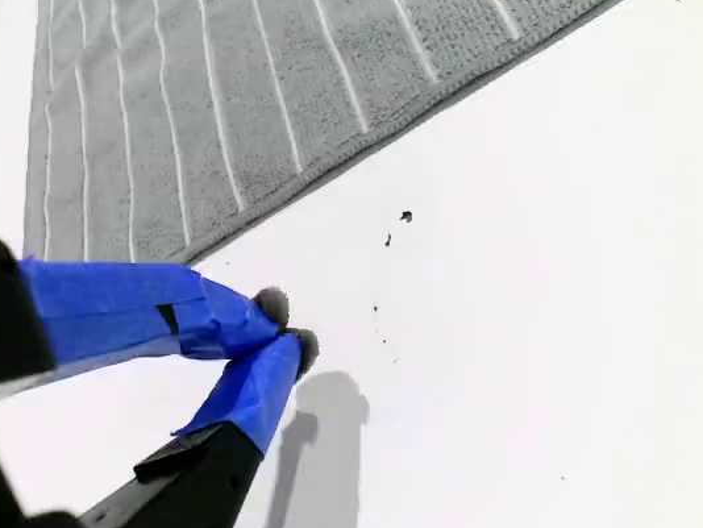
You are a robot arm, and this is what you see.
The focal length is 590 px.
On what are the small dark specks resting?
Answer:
The small dark specks are resting on a plain white surface.
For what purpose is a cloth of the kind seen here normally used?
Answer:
Wiping or drying surfaces.
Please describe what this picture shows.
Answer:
The picture shows a gripper with blue-wrapped fingers above a white surface, with a grey striped cloth and several small dark bits of debris nearby.
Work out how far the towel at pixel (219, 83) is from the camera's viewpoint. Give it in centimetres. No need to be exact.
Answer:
24
